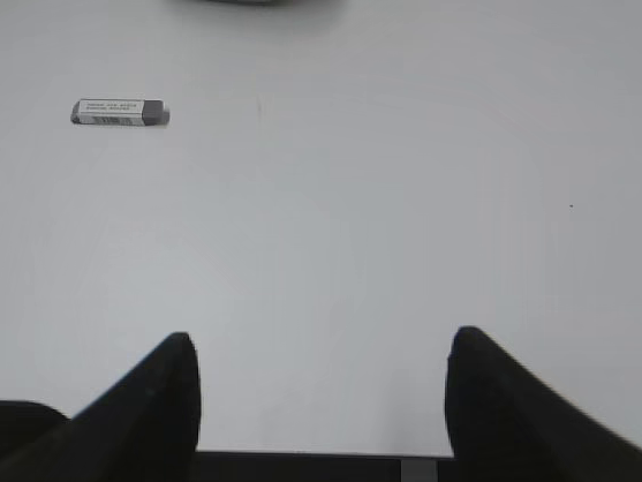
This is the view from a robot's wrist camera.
Prompt: Is the eraser at (90, 112) to the gripper's left or to its right?
Response: Left

Prompt: Distance the end effector must still advance to draw level with the eraser at (90, 112)?
Response: 298 mm

